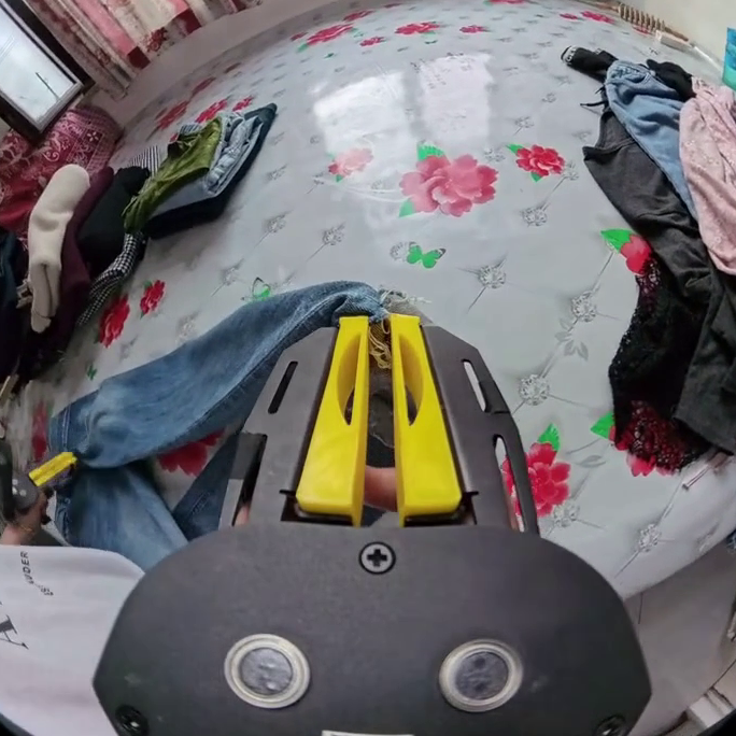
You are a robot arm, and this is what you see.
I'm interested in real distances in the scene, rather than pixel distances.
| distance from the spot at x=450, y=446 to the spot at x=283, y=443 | 4.2 centimeters |
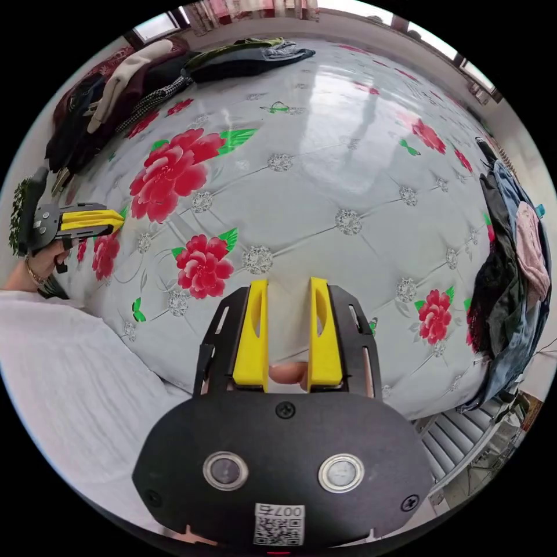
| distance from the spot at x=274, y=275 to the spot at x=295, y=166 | 14.6 centimeters |
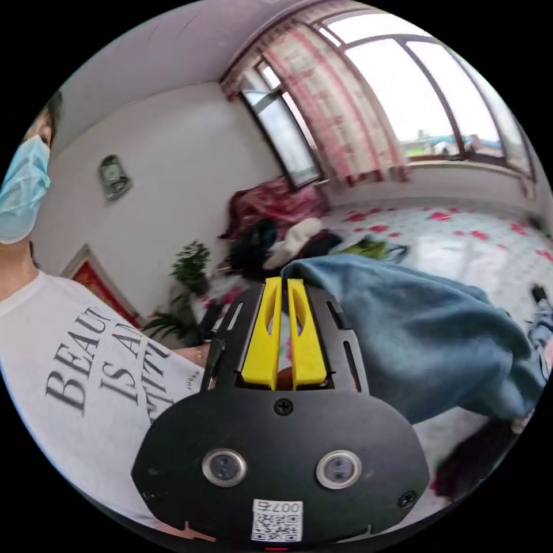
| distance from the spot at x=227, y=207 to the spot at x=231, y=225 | 22.0 centimeters |
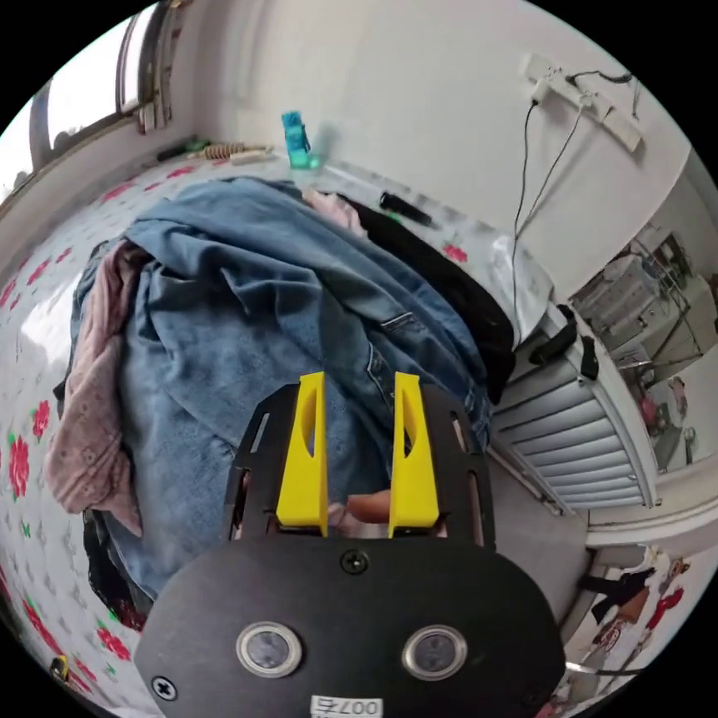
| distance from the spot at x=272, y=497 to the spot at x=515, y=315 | 53.9 centimeters |
